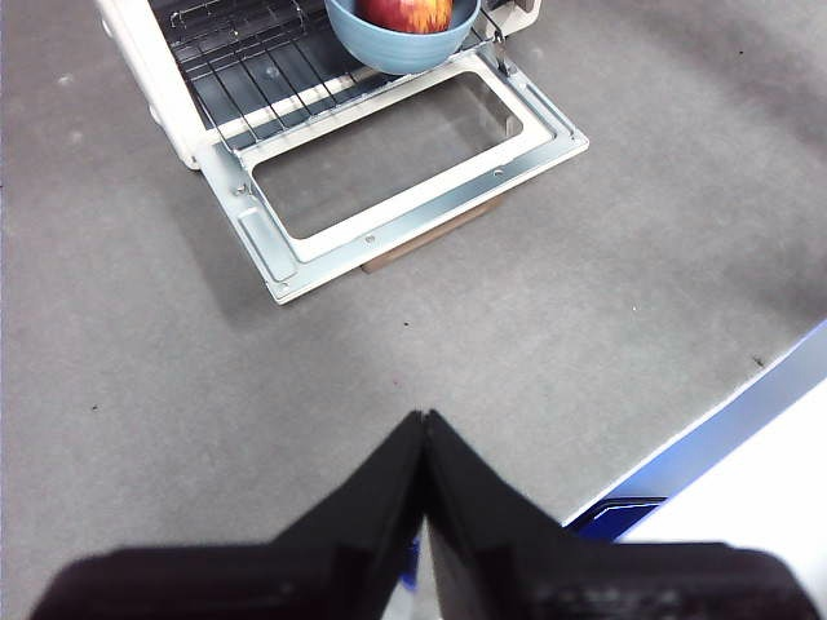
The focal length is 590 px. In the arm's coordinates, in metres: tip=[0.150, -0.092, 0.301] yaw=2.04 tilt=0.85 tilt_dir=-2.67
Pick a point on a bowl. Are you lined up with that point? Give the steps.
Bowl: at (389, 49)
Where the gripper would land if lowered vertically: (428, 573)
Offset right in the picture ≈ -0.026 m
Offset up in the picture ≈ 0.355 m
Picture right, in the arm's axes = (cos(yaw), sin(yaw)) = (cos(2.04), sin(2.04)) = (-0.452, 0.892)
Picture up, in the arm's axes = (-sin(yaw), cos(yaw)) = (-0.892, -0.452)
Move = offset right · picture right + offset up · picture up = -0.026 · (-0.452, 0.892) + 0.355 · (-0.892, -0.452) = (-0.305, -0.184) m
Target = tip + move = (0.150, -0.092) + (-0.305, -0.184) = (-0.155, -0.276) m
Distance to move = √((-0.305)² + (-0.184)²) = 0.356 m
Lined up (within 0.02 m)? 0.356 ≥ 0.02, so no
